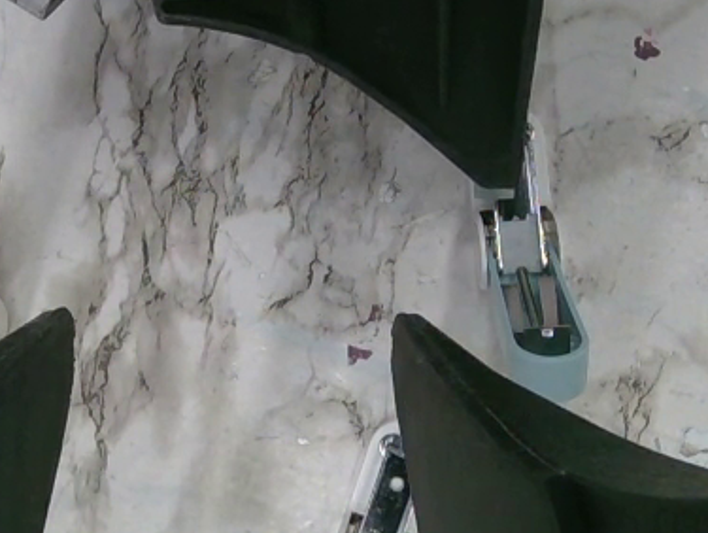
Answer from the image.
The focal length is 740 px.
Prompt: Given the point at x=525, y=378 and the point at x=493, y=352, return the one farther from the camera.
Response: point at x=493, y=352

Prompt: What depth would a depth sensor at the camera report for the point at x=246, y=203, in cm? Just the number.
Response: 28.8

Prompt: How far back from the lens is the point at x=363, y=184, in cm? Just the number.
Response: 28.5

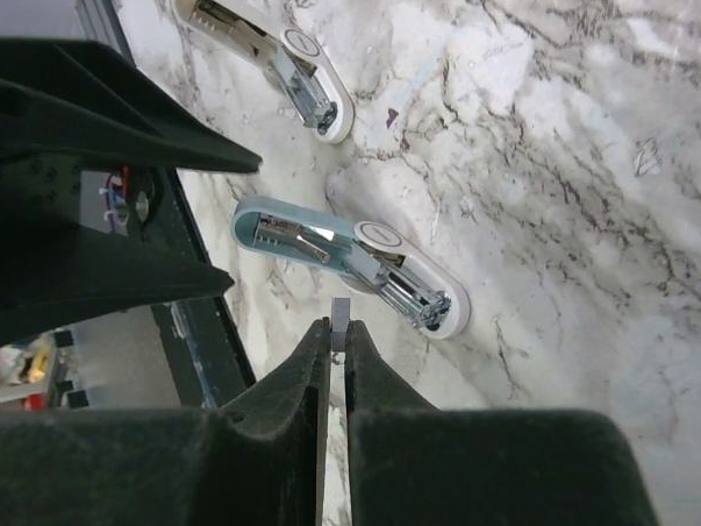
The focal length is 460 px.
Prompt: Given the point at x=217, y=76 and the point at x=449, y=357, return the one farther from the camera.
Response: point at x=217, y=76

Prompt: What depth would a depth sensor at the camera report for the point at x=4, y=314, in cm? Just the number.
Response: 16.0

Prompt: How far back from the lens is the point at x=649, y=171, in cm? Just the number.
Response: 14.3

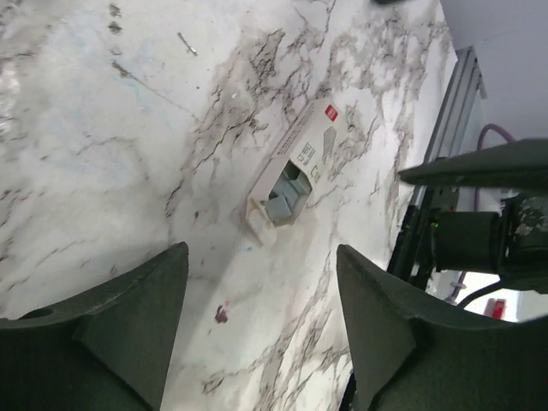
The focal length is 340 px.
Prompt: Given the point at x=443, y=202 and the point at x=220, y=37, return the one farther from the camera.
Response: point at x=443, y=202

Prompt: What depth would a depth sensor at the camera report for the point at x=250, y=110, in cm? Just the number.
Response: 18.7

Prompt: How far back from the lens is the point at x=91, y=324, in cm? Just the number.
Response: 7.1

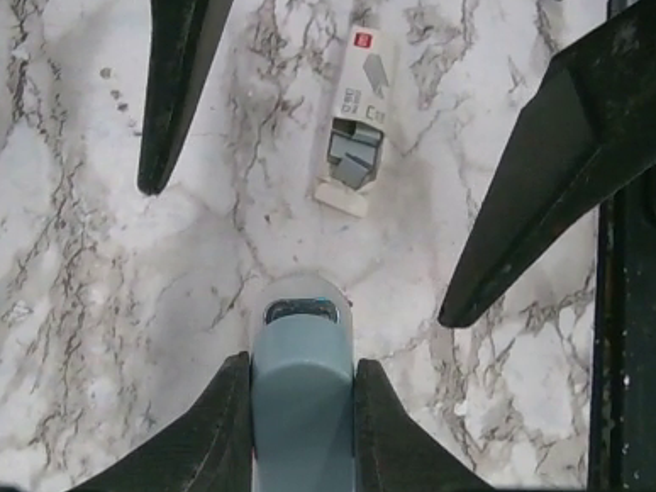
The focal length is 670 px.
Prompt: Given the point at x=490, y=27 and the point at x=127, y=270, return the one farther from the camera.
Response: point at x=490, y=27

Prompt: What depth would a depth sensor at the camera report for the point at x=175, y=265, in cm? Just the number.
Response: 29.9

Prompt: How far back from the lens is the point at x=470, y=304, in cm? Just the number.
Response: 16.1

